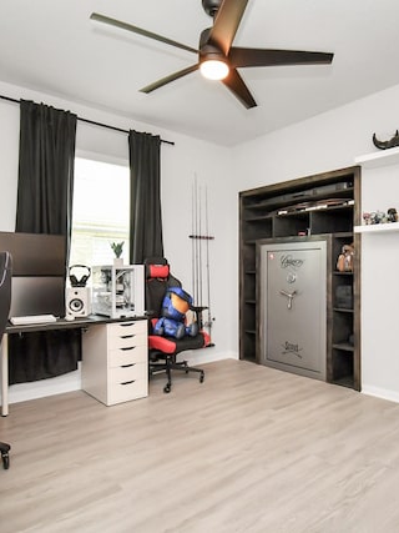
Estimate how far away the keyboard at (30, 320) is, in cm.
295.3
